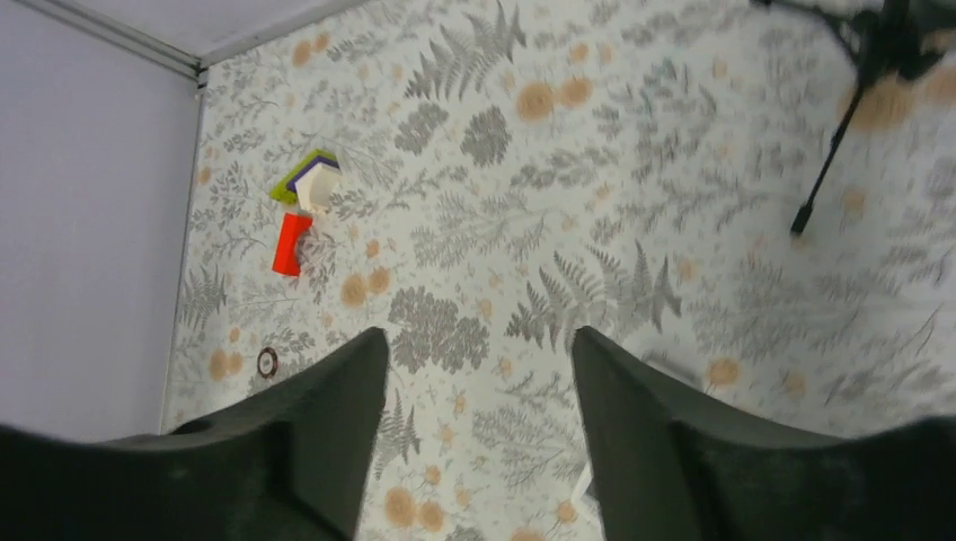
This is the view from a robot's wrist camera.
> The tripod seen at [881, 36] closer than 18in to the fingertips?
yep
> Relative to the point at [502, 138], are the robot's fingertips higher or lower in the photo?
lower
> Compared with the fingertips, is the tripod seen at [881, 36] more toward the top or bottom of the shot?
top
